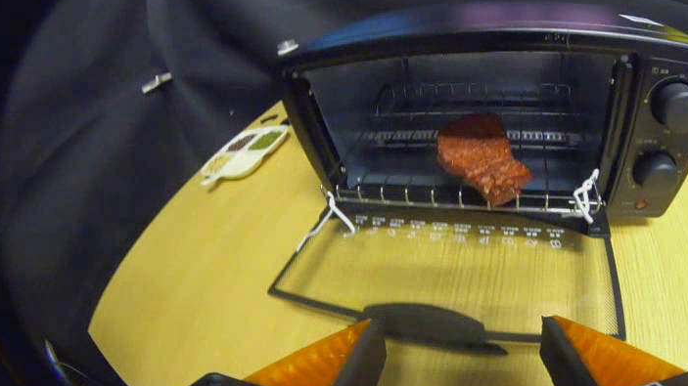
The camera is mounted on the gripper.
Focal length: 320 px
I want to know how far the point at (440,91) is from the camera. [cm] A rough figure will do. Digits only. 37
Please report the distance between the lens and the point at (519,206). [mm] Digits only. 211
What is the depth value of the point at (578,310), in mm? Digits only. 164
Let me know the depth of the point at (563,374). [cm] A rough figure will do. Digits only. 8
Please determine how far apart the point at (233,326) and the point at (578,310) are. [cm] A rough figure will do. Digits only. 30
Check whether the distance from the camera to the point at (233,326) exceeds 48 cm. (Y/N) N
